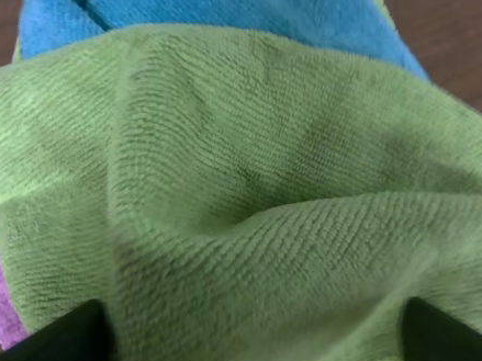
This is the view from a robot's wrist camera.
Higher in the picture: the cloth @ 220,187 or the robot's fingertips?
The cloth @ 220,187.

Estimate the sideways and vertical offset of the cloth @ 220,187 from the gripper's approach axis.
Left: 0.008 metres and up: 0.032 metres.

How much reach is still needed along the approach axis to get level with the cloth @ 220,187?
0.019 metres.

